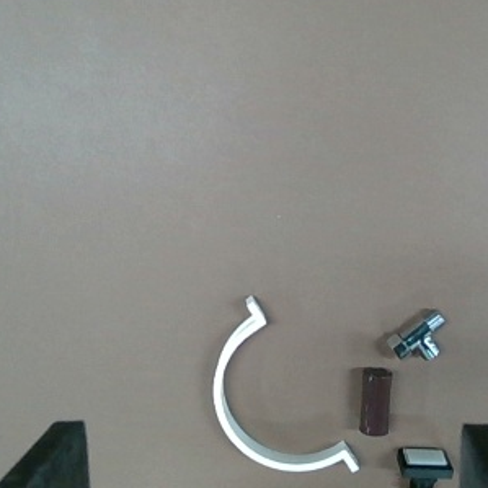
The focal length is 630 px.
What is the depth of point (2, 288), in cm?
60.9
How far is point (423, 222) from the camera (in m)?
0.628
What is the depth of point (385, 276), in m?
0.629
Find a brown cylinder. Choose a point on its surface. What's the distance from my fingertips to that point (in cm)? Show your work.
Where the fingertips would meet: pixel (273, 460), depth ≈ 16.4 cm
Brown cylinder: pixel (376, 400), depth ≈ 61.4 cm
Ahead = object depth − fingertip depth = 61.4 − 16.4 = 45.0 cm
Right of the fingertips ≈ 7.1 cm
Down from the fingertips ≈ 11.2 cm
Total distance = √(ahead² + right² + down²) = √(45.0² + 7.1² + 11.2²) = 46.9 cm
